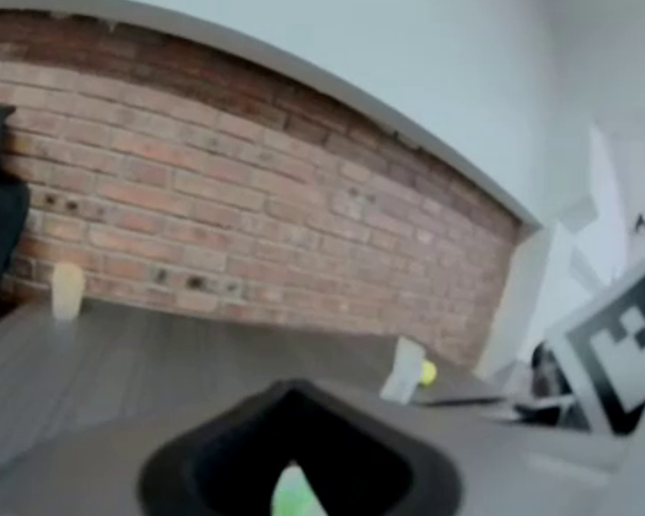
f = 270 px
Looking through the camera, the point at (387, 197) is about 32.8 in away.
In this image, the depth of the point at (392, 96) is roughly 24.4 in.
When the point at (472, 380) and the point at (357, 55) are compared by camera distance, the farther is the point at (472, 380).
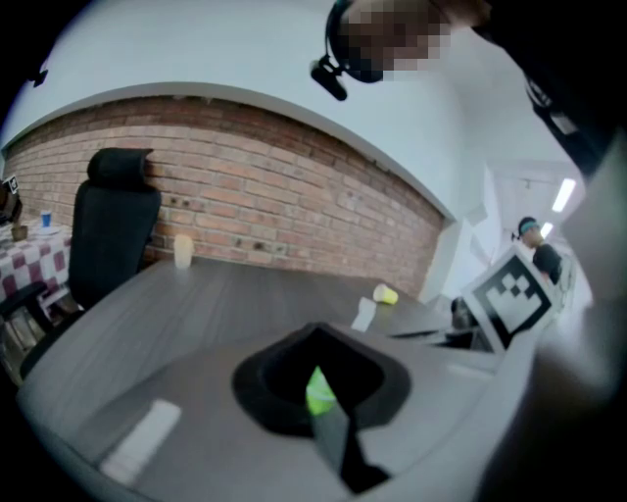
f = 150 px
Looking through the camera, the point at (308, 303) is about 16.9 in away.
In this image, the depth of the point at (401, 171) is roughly 26.3 in.
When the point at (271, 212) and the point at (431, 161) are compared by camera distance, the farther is the point at (431, 161).
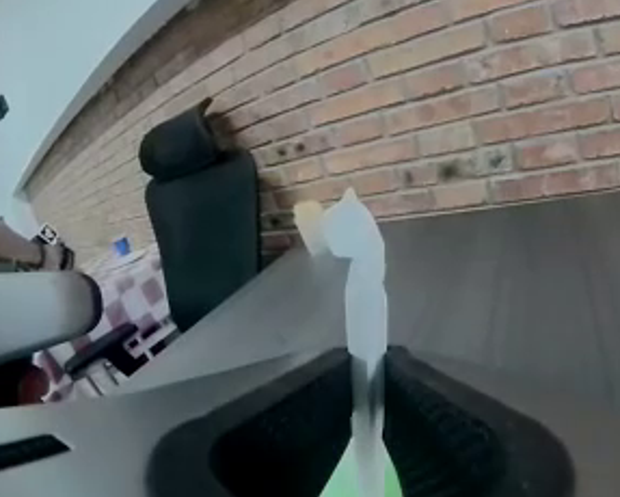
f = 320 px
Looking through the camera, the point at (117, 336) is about 36.5 in away.
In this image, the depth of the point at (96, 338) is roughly 36.4 in.
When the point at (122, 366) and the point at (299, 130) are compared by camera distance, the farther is the point at (122, 366).
